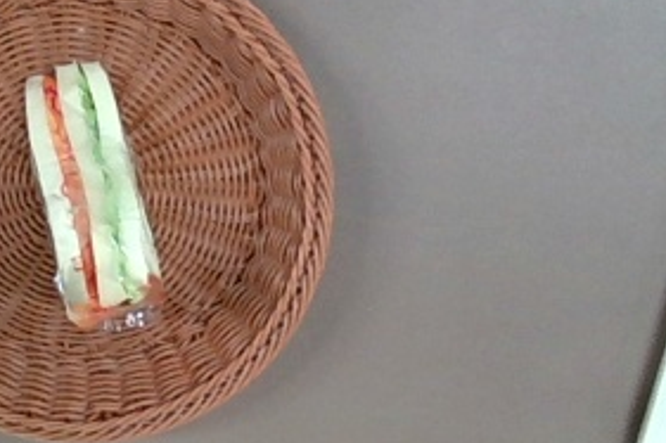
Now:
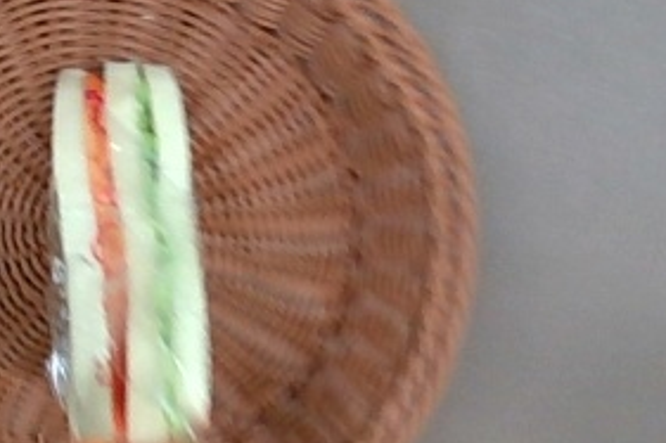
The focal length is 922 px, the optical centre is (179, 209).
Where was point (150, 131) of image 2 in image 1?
[91, 107]
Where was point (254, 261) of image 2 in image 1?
[188, 187]
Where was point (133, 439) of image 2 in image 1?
[103, 303]
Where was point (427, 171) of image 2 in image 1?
[286, 100]
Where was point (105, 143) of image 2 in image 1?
[62, 120]
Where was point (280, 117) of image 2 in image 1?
[186, 82]
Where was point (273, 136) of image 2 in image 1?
[184, 96]
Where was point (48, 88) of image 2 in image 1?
[21, 92]
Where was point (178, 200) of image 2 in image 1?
[115, 148]
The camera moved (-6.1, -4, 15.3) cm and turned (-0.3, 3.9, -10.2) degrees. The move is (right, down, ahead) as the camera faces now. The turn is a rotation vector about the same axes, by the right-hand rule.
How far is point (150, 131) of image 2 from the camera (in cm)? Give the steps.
Same point in image 1: (91, 107)
Lens distortion: small
Corrected for the turn = (91, 107) rotated by (0.3, -3.9, 10.2) degrees = (48, 82)
Shift in x = 48 − 150 = -102 px
Pixels from centre = 48 − 179 = -131 px
Depth = (focal length × move right − pixels from centre × move ahead) ÷ shift = (922 × (-6.1) − (-131) × 15.3) ÷ (-102) = (-5624.2 − (-2004.3)) ÷ (-102) = -3619.9 ÷ (-102) = 35.5 cm
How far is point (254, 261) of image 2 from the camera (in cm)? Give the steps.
Same point in image 1: (188, 187)
Lens distortion: small
Corrected for the turn = (188, 187) rotated by (0.3, -3.9, 10.2) degrees = (130, 179)
Shift in x = 130 − 254 = -124 px
Pixels from centre = 130 − 179 = -49 px
Depth = (focal length × move right − pixels from centre × move ahead) ÷ shift = (922 × (-6.1) − (-49) × 15.3) ÷ (-124) = (-5624.2 − (-749.7)) ÷ (-124) = -4874.5 ÷ (-124) = 39.3 cm
